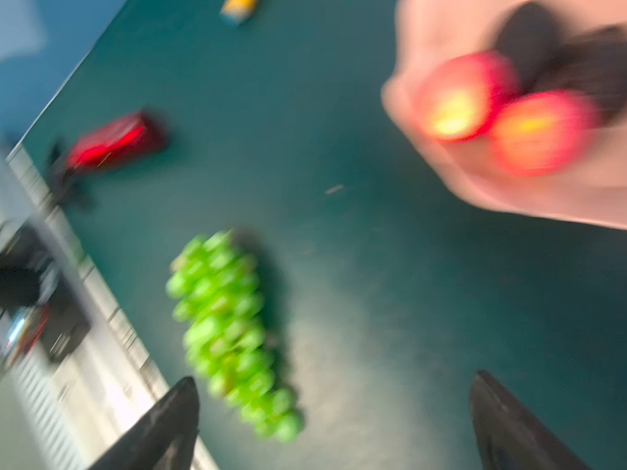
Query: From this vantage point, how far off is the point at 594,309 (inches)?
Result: The point at 594,309 sits 8.8 inches from the camera.
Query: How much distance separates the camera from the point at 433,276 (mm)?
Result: The estimated depth of the point at 433,276 from the camera is 264 millimetres.
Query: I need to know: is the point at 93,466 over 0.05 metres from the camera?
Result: yes
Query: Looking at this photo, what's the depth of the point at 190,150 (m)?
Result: Relative to the camera, the point at 190,150 sits at a depth of 0.386 metres.
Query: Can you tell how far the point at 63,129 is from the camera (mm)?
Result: The range from the camera to the point at 63,129 is 478 millimetres.
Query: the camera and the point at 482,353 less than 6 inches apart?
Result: no
